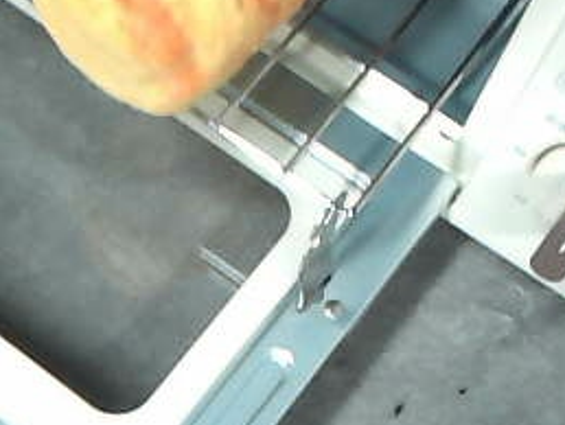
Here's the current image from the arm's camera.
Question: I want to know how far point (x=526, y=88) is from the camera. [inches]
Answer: 10.0 in

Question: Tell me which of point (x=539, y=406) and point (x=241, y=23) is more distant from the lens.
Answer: point (x=539, y=406)

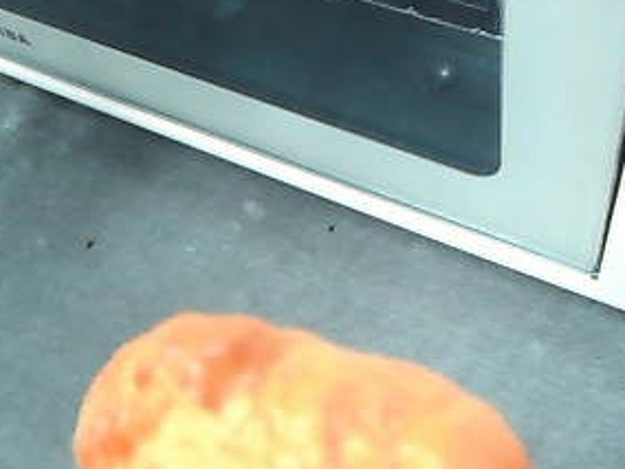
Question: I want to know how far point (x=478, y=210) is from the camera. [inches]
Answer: 13.1 in

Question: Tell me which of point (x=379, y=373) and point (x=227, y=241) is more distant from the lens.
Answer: point (x=227, y=241)

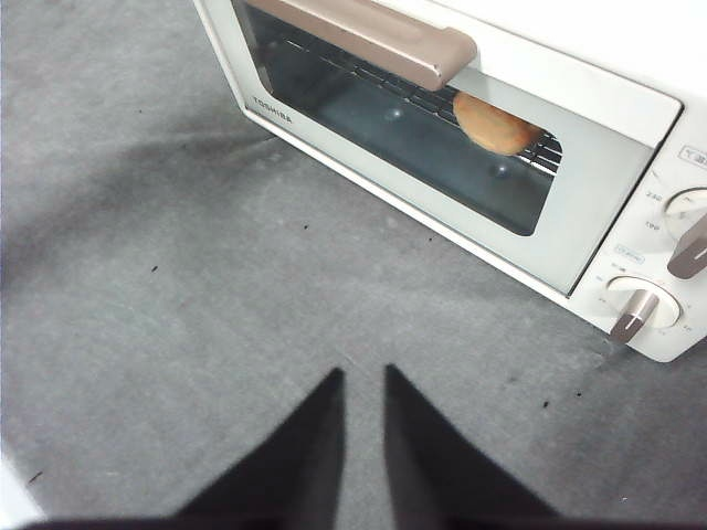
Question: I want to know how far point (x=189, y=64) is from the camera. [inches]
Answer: 19.8 in

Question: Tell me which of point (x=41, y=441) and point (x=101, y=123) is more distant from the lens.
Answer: point (x=101, y=123)

